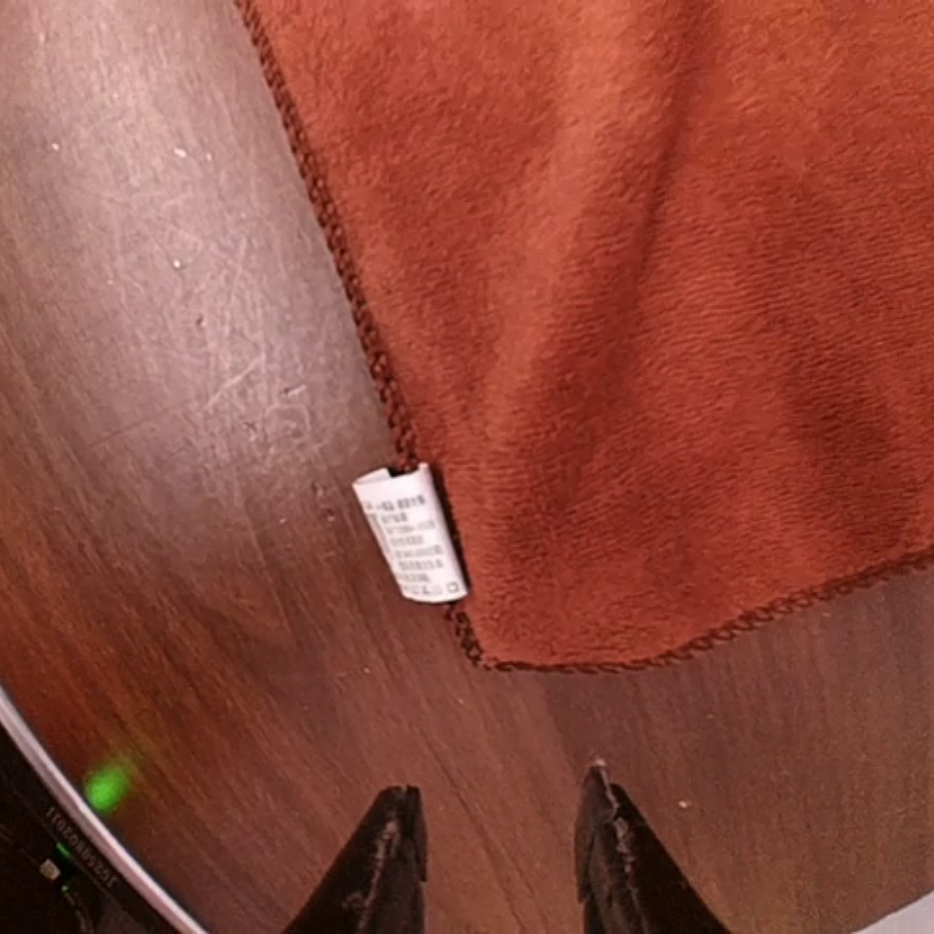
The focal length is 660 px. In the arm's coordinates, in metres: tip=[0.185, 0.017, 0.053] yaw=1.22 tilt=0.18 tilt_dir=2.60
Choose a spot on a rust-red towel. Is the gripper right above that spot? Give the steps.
Rust-red towel: at (687, 261)
Spot straight below the gripper: (494, 671)
Gap right in the picture ≈ 0.038 m
Gap up in the picture ≈ 0.083 m
Picture right, in the arm's axes = (cos(yaw), sin(yaw)) = (cos(1.22), sin(1.22)) = (0.344, 0.939)
Picture up, in the arm's axes = (-sin(yaw), cos(yaw)) = (-0.939, 0.344)
Move = gap right × picture right + gap up × picture up = 0.038 × (0.344, 0.939) + 0.083 × (-0.939, 0.344) = (-0.065, 0.064) m
Target = tip + move = (0.185, 0.017) + (-0.065, 0.064) = (0.120, 0.081) m
Length of the move = √((-0.065)² + 0.064²) = 0.091 m
Lined up (within 0.02 m)? 0.091 ≥ 0.02, so no
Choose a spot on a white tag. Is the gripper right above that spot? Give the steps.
White tag: at (401, 506)
Spot straight below the gripper: (494, 671)
Gap right in the picture ≈ -0.016 m
Gap up in the picture ≈ 0.039 m
Picture right, in the arm's axes = (cos(yaw), sin(yaw)) = (cos(1.22), sin(1.22)) = (0.344, 0.939)
Picture up, in the arm's axes = (-sin(yaw), cos(yaw)) = (-0.939, 0.344)
Move = gap right × picture right + gap up × picture up = -0.016 × (0.344, 0.939) + 0.039 × (-0.939, 0.344) = (-0.042, -0.002) m
Target = tip + move = (0.185, 0.017) + (-0.042, -0.002) = (0.143, 0.015) m
Length of the move = √((-0.042)² + (-0.002)²) = 0.042 m
Lined up (within 0.02 m)? 0.042 ≥ 0.02, so no
